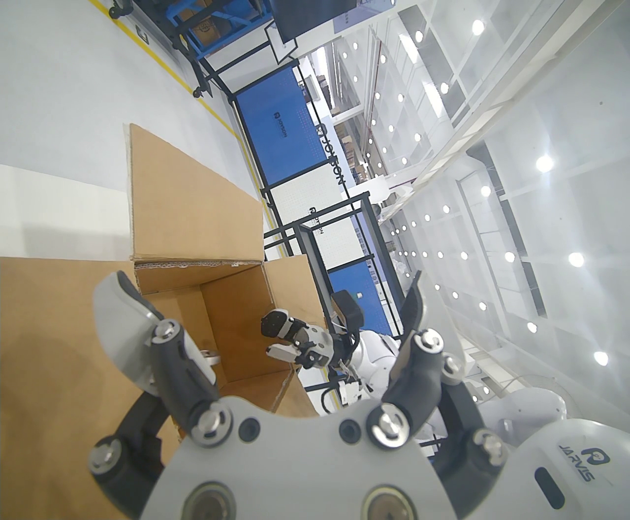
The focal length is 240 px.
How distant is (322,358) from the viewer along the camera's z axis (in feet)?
1.29

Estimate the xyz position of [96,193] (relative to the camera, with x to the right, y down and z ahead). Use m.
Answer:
(-0.319, -0.110, 0.351)

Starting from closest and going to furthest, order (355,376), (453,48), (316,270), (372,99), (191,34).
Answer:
(355,376)
(316,270)
(191,34)
(453,48)
(372,99)

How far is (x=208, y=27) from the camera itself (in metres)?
2.34

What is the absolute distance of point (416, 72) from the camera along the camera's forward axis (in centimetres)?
390.2

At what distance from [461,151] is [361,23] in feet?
9.04

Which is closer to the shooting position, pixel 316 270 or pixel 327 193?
pixel 316 270

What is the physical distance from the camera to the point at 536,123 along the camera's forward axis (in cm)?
319.5

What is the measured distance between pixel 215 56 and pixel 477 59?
372.6cm

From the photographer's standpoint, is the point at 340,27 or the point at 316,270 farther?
the point at 340,27

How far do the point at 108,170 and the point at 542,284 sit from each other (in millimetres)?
5811

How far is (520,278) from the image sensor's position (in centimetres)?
406.2

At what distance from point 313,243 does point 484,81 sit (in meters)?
4.20

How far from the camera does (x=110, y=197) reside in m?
0.38

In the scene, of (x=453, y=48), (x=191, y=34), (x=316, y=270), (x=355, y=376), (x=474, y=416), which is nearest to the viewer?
(x=474, y=416)

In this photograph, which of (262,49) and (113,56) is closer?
(113,56)

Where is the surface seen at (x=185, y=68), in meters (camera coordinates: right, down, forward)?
(-1.156, -1.960, 2.242)

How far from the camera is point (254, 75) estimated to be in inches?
121.13

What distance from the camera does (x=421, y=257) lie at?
5.94 metres

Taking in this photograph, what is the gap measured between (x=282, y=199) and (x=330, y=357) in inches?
118.93

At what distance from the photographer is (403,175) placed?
5092mm

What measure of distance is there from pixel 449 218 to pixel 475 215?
670mm

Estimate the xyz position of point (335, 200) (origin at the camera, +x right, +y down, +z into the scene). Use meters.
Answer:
(0.453, -0.834, 3.070)
